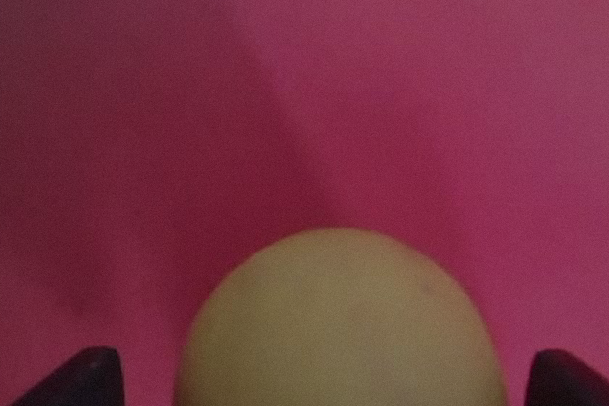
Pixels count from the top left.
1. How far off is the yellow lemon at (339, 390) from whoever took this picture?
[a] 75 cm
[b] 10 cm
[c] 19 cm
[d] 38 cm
[b] 10 cm
